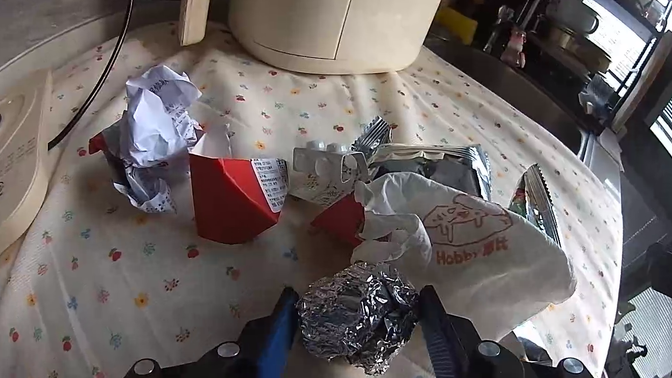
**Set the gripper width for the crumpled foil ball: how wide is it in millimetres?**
44mm

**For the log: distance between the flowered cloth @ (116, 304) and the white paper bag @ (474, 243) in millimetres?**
165mm

